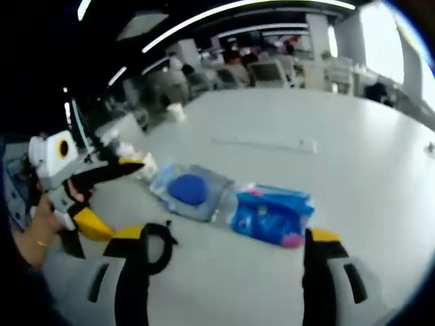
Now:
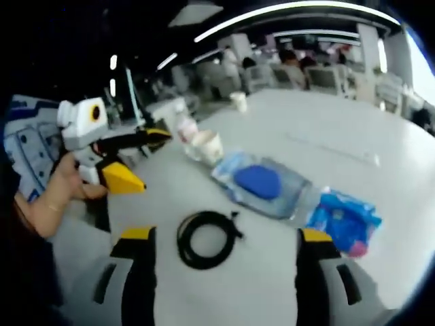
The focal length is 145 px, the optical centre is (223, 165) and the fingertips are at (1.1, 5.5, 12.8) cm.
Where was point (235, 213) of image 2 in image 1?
[169, 222]
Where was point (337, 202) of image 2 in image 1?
[255, 198]
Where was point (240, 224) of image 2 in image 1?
[174, 232]
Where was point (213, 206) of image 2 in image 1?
[152, 218]
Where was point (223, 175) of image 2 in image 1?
[159, 188]
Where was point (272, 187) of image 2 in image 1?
[199, 193]
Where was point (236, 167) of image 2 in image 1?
[169, 179]
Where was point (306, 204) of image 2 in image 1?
[229, 204]
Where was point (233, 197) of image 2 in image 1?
[168, 207]
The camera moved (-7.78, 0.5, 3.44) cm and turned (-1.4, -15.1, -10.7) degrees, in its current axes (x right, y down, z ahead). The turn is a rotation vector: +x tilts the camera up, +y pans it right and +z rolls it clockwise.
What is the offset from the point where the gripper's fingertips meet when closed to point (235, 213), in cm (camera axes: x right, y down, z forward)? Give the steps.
In image 1: (169, 222)
Lens distortion: too large to triangulate
Depth ≈ 24.5 cm
Right of the camera ≈ 2.1 cm
Down from the camera ≈ 8.5 cm
Offset = (right, down, depth) − fingertips = (2.1, 8.5, 24.5) − (1.1, 5.5, 12.8) = (1.0, 3.0, 11.7) cm
Between the fingers? no
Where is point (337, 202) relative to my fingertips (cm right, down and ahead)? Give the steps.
In image 1: (255, 198)
Lens distortion: too large to triangulate
Depth ≈ 16.5 cm
Right of the camera ≈ 17.4 cm
Down from the camera ≈ 5.6 cm
Offset = (right, down, depth) − fingertips = (17.4, 5.6, 16.5) − (1.1, 5.5, 12.8) = (16.3, 0.1, 3.7) cm
Between the fingers? no
